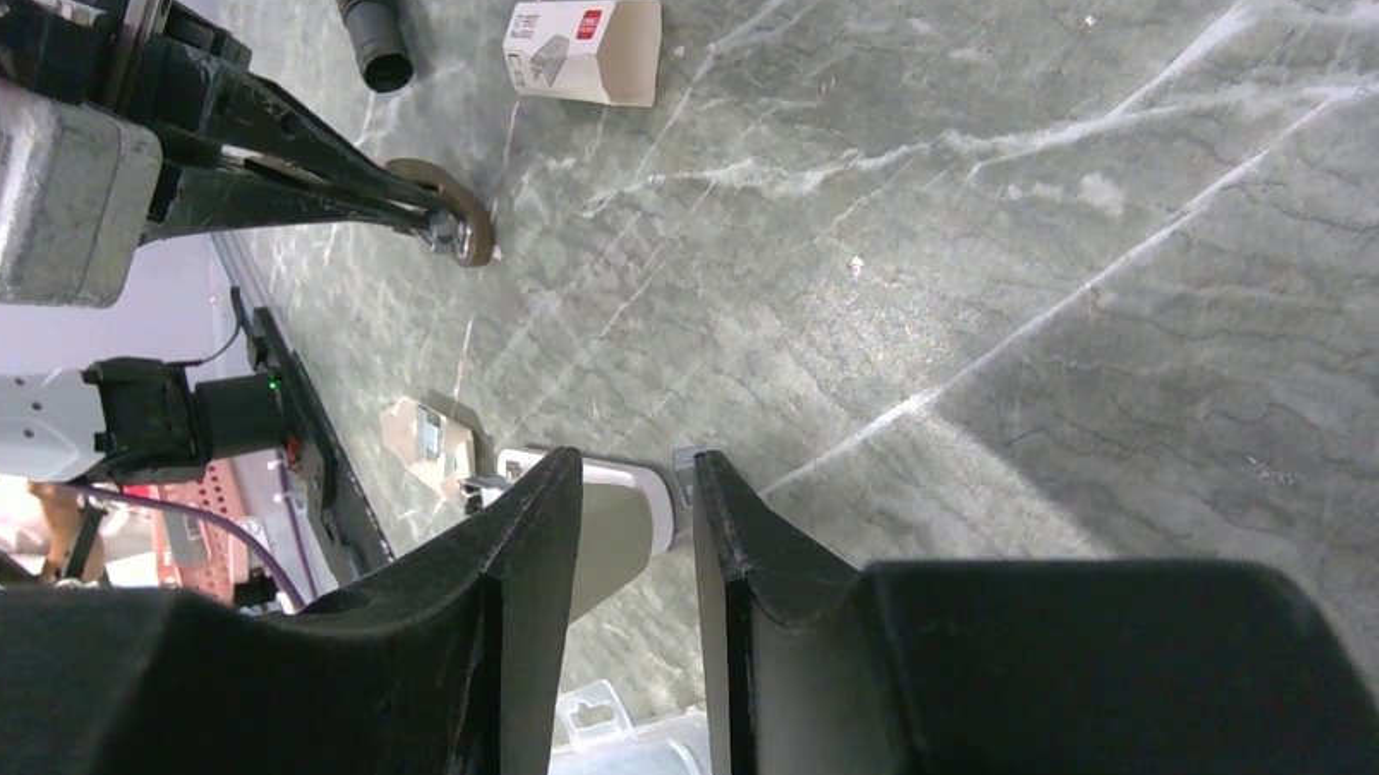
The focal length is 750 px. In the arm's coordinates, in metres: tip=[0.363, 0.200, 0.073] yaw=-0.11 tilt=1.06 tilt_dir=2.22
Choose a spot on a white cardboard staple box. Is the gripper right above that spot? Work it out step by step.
White cardboard staple box: at (584, 45)
Spot straight below the gripper: (833, 417)
Error right in the image ≈ -0.071 m
Error up in the image ≈ 0.098 m
Image right, in the arm's axes = (cos(yaw), sin(yaw)) = (cos(-0.11), sin(-0.11)) = (0.994, -0.110)
Image up, in the arm's axes = (-sin(yaw), cos(yaw)) = (0.110, 0.994)
Move = error right * image right + error up * image up = -0.071 * (0.994, -0.110) + 0.098 * (0.110, 0.994) = (-0.060, 0.105) m
Goal = tip + move = (0.363, 0.200) + (-0.060, 0.105) = (0.303, 0.305) m
Distance to move = sqrt((-0.060)^2 + 0.105^2) = 0.121 m
Lined up (within 0.02 m)? 0.121 >= 0.02, so no
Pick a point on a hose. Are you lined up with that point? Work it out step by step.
Hose: at (376, 14)
Spot straight below the gripper: (833, 417)
Error right in the image ≈ -0.239 m
Error up in the image ≈ 0.142 m
Image right, in the arm's axes = (cos(yaw), sin(yaw)) = (cos(-0.11), sin(-0.11)) = (0.994, -0.110)
Image up, in the arm's axes = (-sin(yaw), cos(yaw)) = (0.110, 0.994)
Move = error right * image right + error up * image up = -0.239 * (0.994, -0.110) + 0.142 * (0.110, 0.994) = (-0.222, 0.167) m
Goal = tip + move = (0.363, 0.200) + (-0.222, 0.167) = (0.141, 0.367) m
Distance to move = sqrt((-0.222)^2 + 0.167^2) = 0.278 m
Lined up (within 0.02 m)? 0.278 >= 0.02, so no
